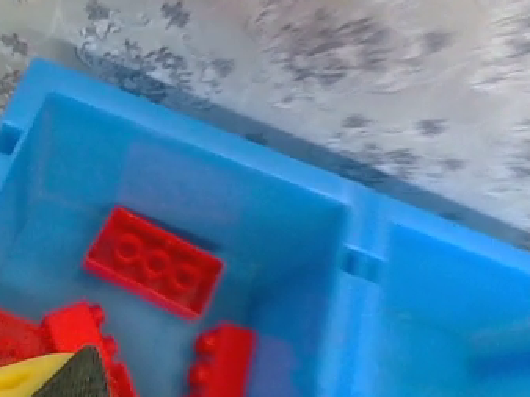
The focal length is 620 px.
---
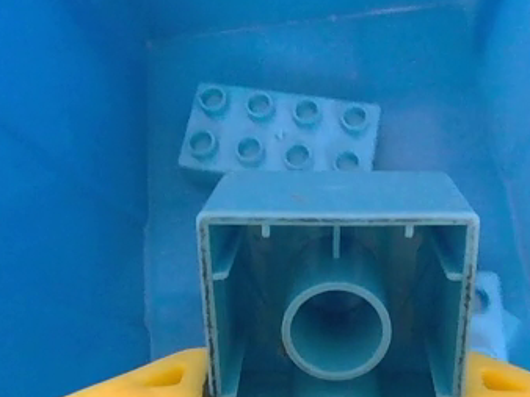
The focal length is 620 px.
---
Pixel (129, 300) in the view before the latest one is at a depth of 33 cm.
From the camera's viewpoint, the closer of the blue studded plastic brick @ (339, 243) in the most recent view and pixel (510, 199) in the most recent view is the blue studded plastic brick @ (339, 243) in the most recent view.
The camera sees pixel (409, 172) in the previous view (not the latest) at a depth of 30 cm.
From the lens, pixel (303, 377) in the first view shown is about 25 cm away.
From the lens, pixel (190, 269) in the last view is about 21 cm away.
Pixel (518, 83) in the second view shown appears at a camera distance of 18 cm.
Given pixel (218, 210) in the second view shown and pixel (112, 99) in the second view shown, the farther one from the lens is pixel (112, 99) in the second view shown.
